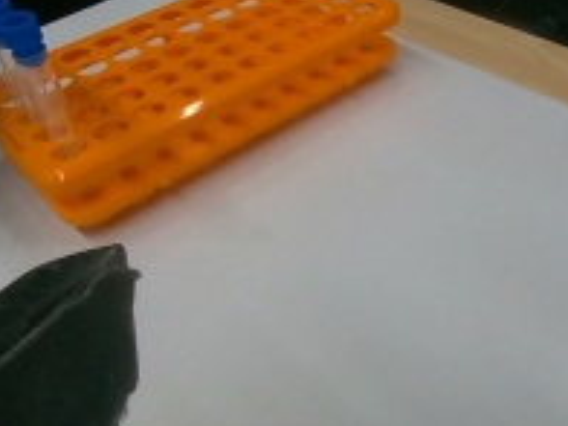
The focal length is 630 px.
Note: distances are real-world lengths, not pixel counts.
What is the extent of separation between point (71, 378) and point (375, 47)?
1.241 ft

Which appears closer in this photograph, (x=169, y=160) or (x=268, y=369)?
(x=268, y=369)

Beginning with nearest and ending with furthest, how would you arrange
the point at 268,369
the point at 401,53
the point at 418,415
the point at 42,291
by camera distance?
the point at 42,291 < the point at 418,415 < the point at 268,369 < the point at 401,53

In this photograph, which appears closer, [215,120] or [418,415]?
[418,415]

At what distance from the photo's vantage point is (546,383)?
243 millimetres

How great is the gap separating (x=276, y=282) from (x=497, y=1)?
1449 mm

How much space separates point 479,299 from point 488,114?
151mm

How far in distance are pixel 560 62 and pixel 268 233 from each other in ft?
0.90

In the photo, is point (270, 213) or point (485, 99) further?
point (485, 99)

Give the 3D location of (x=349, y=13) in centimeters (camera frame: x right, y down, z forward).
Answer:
(4.3, -12.8, 40.6)

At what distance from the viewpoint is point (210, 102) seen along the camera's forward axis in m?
0.35

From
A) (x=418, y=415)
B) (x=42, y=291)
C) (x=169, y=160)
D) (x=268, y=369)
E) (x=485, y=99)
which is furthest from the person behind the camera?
(x=485, y=99)

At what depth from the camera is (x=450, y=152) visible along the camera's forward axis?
36.1 centimetres

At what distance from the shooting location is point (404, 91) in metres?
0.41

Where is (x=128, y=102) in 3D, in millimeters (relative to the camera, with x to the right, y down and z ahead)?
(-83, -60, 363)

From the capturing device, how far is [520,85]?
439mm

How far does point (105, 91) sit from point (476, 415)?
0.859 ft

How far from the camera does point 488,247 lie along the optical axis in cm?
30.2

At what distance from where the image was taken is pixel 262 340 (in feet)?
0.93

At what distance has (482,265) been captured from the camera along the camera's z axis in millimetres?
294

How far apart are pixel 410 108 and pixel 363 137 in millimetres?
41

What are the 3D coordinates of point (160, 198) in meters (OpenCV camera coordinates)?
(-0.067, -0.008, 0.368)

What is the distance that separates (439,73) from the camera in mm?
425
